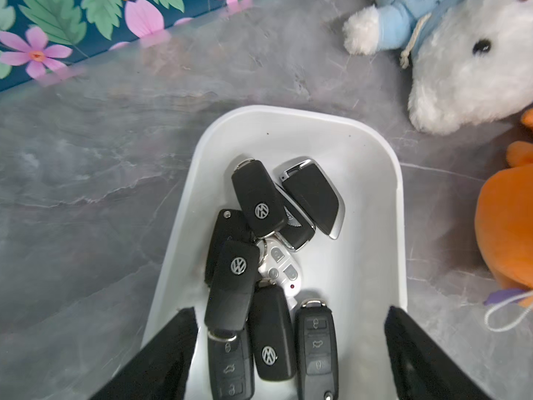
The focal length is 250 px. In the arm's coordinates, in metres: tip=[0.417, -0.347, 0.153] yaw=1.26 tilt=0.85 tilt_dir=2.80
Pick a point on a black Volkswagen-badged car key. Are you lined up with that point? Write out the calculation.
Black Volkswagen-badged car key: pixel (269, 314)
Spot straight below the gripper: (289, 300)
Offset right in the image ~ -0.016 m
Offset up in the image ~ -0.008 m
Image right, in the arm's axes = (cos(yaw), sin(yaw)) = (cos(1.26), sin(1.26)) = (0.306, 0.952)
Image up, in the arm's axes = (-sin(yaw), cos(yaw)) = (-0.952, 0.306)
Move = offset right * image right + offset up * image up = -0.016 * (0.306, 0.952) + (-0.008) * (-0.952, 0.306) = (0.003, -0.018) m
New position = tip + move = (0.417, -0.347) + (0.003, -0.018) = (0.420, -0.365) m
Length of the move = sqrt(0.003**2 + (-0.018)**2) = 0.018 m
Lined up (within 0.02 m)? 0.018 < 0.02, so yes
